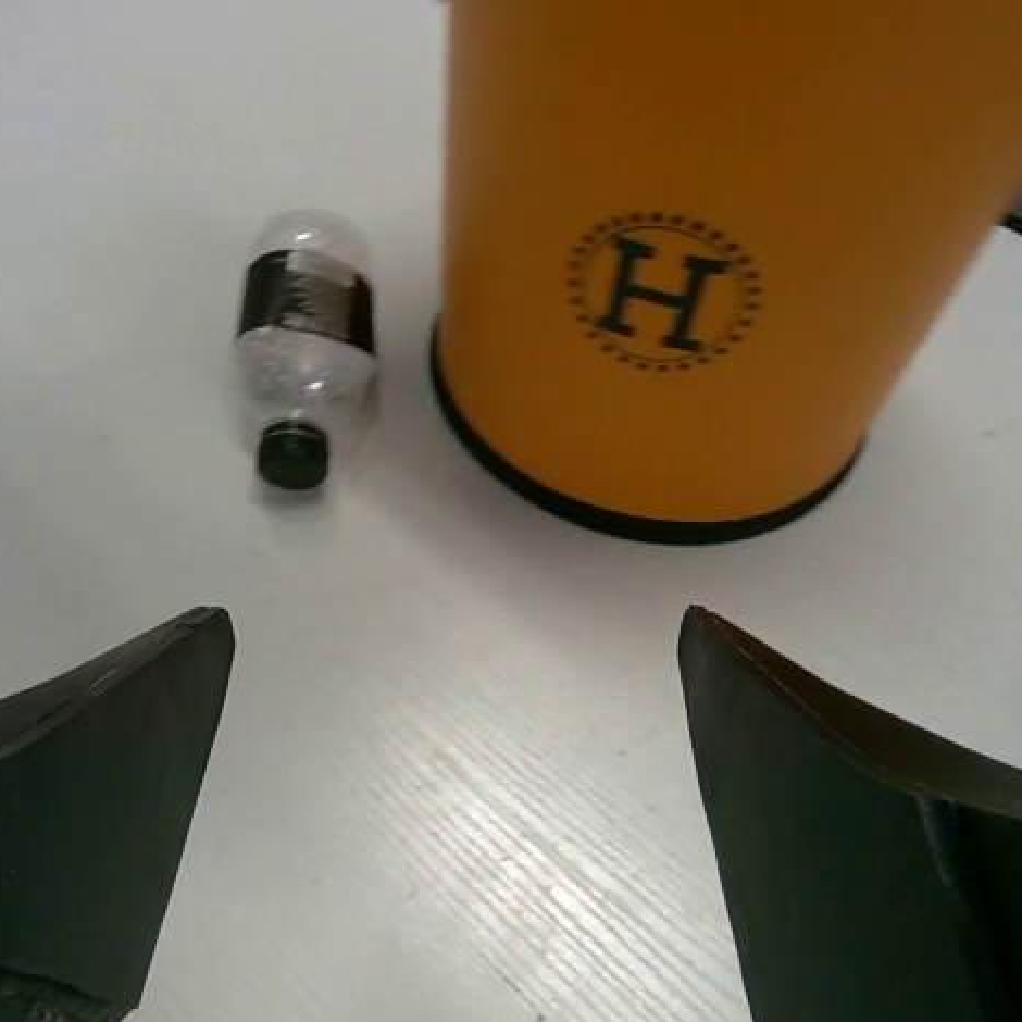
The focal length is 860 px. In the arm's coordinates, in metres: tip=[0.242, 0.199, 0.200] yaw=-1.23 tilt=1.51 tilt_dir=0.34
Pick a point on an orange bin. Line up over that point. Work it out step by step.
Orange bin: pixel (723, 205)
Spot straight below the gripper: (440, 888)
Gap right in the picture ≈ 0.077 m
Gap up in the picture ≈ 0.156 m
Picture right, in the arm's axes = (cos(yaw), sin(yaw)) = (cos(-1.23), sin(-1.23)) = (0.334, -0.942)
Picture up, in the arm's axes = (-sin(yaw), cos(yaw)) = (0.942, 0.334)
Move = gap right · picture right + gap up · picture up = 0.077 · (0.334, -0.942) + 0.156 · (0.942, 0.334) = (0.173, -0.020) m
Goal = tip + move = (0.242, 0.199) + (0.173, -0.020) = (0.415, 0.179) m
Length of the move = √(0.173² + (-0.020)²) = 0.174 m
Lined up to begin with (within 0.02 m)? 0.174 ≥ 0.02, so no
